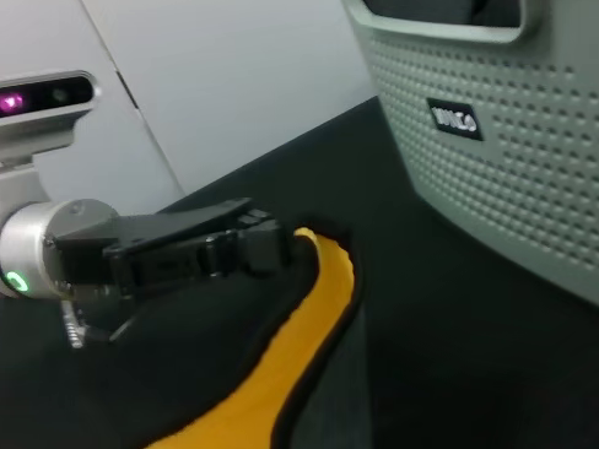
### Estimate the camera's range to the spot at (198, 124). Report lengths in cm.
80.4 cm.

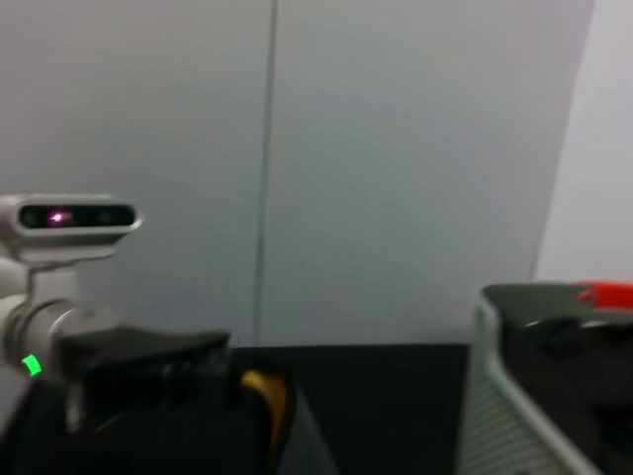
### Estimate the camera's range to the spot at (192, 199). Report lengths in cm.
70.2 cm.

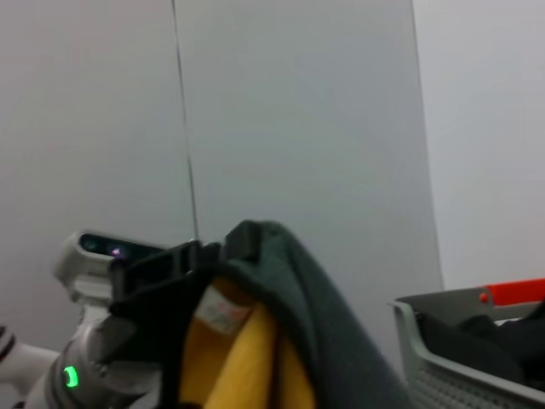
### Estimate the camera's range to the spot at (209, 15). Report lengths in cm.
75.8 cm.

